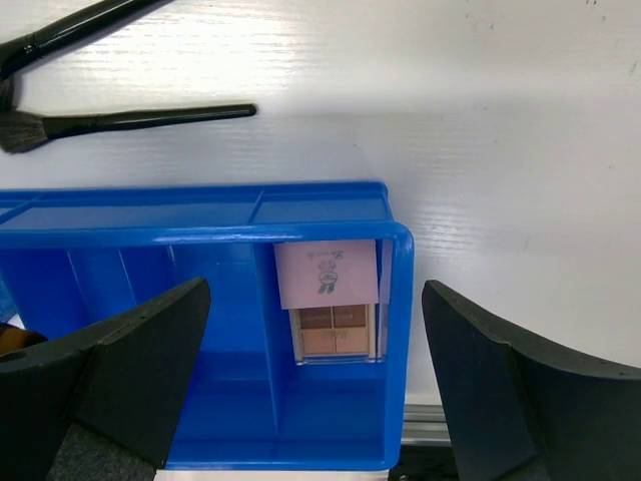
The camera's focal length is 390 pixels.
1. Along the gripper's forward direction, how far do the fingertips have left to the black brush located at x=25, y=130, in m? Roughly is fine.
0.14
2. How far left or right should I steer the arm to line up with the black brush located at x=25, y=130, in m? Roughly is fine. Count left as positive.
0.20
3. how much further does the gripper need to advance to be level with the pink square located at x=326, y=273
Give it in m. Roughly is fine.
0.08
